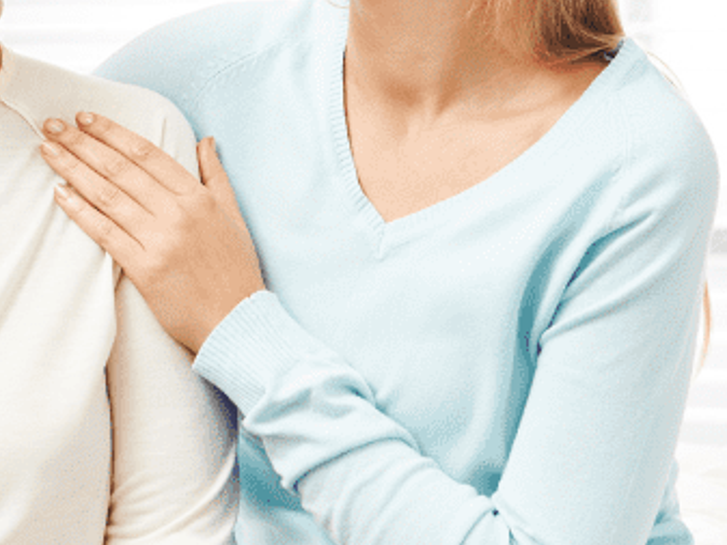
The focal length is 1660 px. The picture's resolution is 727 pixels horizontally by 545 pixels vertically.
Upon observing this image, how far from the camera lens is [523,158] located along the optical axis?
1.25m

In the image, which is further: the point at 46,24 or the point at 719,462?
the point at 46,24

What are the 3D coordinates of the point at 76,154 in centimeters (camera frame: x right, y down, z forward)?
(-21, -9, 120)

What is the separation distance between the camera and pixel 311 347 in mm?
1195

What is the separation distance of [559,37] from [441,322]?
26 centimetres

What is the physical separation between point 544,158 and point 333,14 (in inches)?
10.5

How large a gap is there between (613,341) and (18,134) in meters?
0.45

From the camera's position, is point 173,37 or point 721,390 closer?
point 173,37

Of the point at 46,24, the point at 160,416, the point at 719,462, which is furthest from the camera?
the point at 46,24

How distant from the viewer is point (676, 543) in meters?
1.35

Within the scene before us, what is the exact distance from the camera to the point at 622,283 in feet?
3.91

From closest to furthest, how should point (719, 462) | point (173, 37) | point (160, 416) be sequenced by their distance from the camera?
point (160, 416), point (173, 37), point (719, 462)

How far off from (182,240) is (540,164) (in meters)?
0.28

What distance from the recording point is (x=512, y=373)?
4.05ft

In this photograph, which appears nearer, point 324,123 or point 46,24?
point 324,123

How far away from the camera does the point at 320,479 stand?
116 centimetres

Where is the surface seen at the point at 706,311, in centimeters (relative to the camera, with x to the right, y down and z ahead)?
(30, 3, 149)

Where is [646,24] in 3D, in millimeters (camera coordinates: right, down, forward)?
(504, -445, 3012)

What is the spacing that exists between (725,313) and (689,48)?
1.61 ft

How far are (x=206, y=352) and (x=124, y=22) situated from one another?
2039mm

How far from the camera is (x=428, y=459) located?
1190 mm

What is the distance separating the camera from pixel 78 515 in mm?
1141

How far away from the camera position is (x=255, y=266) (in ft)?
4.01
